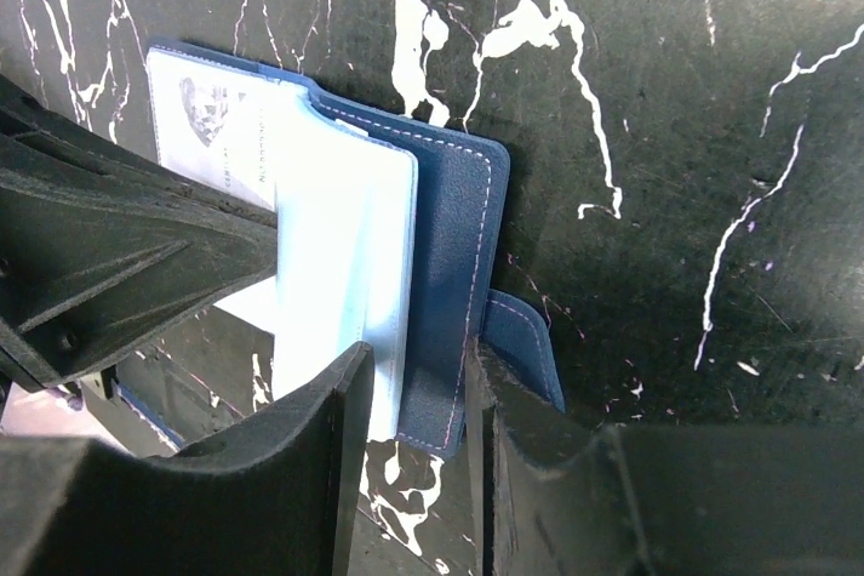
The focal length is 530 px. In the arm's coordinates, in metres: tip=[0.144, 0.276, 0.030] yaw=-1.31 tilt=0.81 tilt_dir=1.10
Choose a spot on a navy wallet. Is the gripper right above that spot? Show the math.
Navy wallet: at (458, 312)
Going straight down, the gripper lands at: (434, 341)
Gap right in the picture ≈ 0.007 m
Gap up in the picture ≈ 0.011 m
Picture right, in the arm's axes = (cos(yaw), sin(yaw)) = (cos(-1.31), sin(-1.31)) = (0.258, -0.966)
Picture up, in the arm's axes = (-sin(yaw), cos(yaw)) = (0.966, 0.258)
Move = gap right × picture right + gap up × picture up = 0.007 × (0.258, -0.966) + 0.011 × (0.966, 0.258) = (0.012, -0.004) m
New position = tip + move = (0.144, 0.276) + (0.012, -0.004) = (0.156, 0.272) m
Length of the move = √(0.012² + (-0.004)²) = 0.013 m
Lined up (within 0.02 m)? 0.013 < 0.02, so yes
